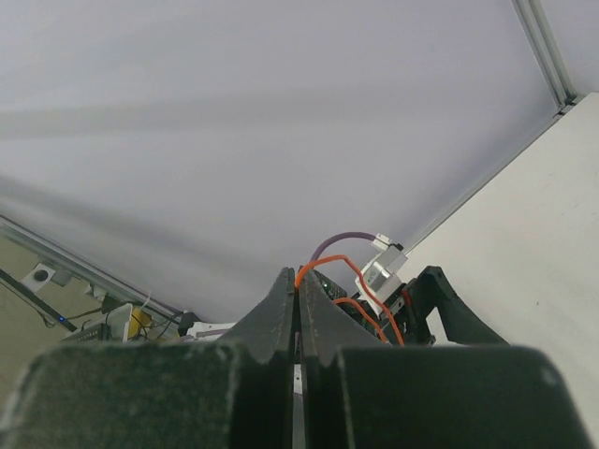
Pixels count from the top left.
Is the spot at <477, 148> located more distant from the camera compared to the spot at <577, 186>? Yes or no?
Yes
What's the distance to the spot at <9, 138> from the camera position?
24.9 inches
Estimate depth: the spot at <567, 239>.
25.1 inches
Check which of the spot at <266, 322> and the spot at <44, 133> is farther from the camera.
The spot at <44, 133>
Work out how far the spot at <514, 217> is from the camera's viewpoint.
29.1 inches
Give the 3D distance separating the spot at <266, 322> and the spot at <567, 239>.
28.7 inches
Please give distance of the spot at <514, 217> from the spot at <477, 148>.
8.6 inches
